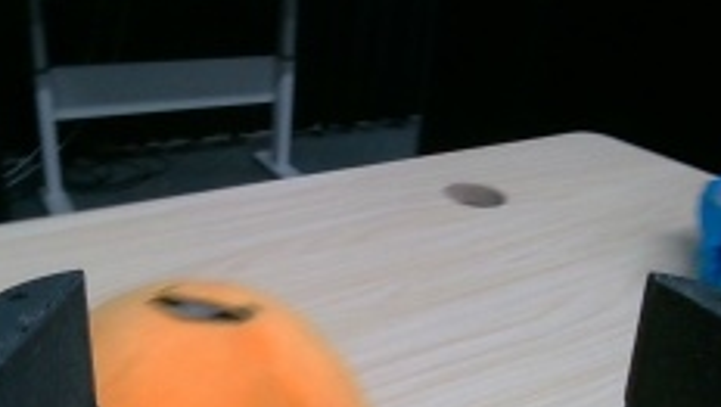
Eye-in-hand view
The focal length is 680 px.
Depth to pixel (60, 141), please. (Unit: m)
Pixel (60, 141) sits about 2.096 metres away.
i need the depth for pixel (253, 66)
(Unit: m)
That's 2.131 metres.
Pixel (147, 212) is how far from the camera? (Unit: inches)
18.4 inches, roughly.
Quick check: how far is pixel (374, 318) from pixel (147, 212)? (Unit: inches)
Best guess: 7.5 inches.
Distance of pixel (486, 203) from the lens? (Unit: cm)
It's 54.1 centimetres away.
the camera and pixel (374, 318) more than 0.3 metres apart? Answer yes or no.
Yes
